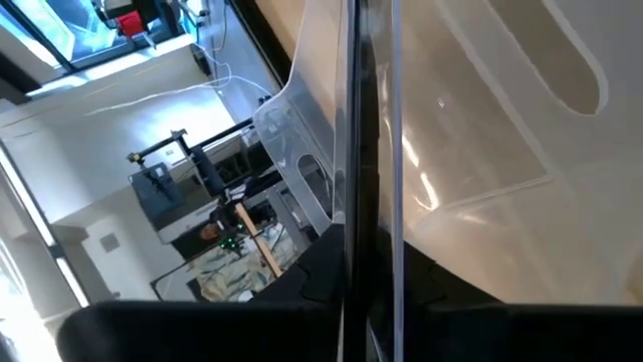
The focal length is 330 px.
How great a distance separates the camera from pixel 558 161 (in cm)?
14.4

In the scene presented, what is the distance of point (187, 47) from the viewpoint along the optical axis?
126.14 inches

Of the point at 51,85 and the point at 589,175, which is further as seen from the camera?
the point at 51,85

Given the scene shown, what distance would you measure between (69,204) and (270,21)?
10.705 ft

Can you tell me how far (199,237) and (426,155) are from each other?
116.15 inches

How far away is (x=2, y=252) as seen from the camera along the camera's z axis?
2570mm

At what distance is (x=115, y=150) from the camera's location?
292.9cm

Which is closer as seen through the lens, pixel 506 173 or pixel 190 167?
pixel 506 173

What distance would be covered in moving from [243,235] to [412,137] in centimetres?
289.8

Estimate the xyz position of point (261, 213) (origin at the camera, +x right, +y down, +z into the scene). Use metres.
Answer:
(-0.560, 0.263, 2.919)

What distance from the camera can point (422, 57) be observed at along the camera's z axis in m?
0.182

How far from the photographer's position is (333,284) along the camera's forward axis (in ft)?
0.217

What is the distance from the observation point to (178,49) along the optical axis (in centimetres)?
317.8

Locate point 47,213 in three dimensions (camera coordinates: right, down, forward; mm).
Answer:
(-2344, 249, 2727)

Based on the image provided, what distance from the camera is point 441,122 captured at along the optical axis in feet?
0.639

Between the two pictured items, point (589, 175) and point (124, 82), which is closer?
point (589, 175)

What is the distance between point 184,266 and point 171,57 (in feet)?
6.632

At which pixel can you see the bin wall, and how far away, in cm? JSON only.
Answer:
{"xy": [472, 120], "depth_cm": 17.4}
